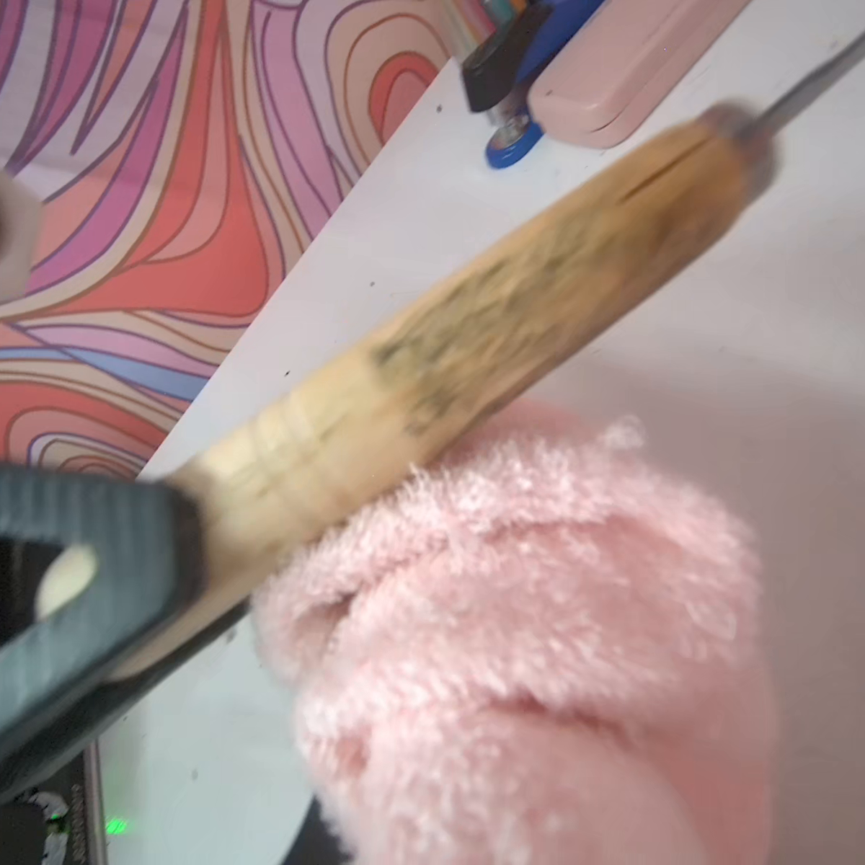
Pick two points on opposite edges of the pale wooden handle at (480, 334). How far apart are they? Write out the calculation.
Physical size ≈ 10.2 cm
Edge pixels: (204, 540), (737, 144)
Apparent size = √((737 - 204)² + (540 - 144)²) = 664 px
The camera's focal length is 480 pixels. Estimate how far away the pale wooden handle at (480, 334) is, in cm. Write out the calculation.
Depth = focal length · physical size / apparent size = 480 · 10.2 / 664 = 7.4 cm
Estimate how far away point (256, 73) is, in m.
0.449
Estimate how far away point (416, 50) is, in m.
0.517
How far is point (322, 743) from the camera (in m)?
0.061
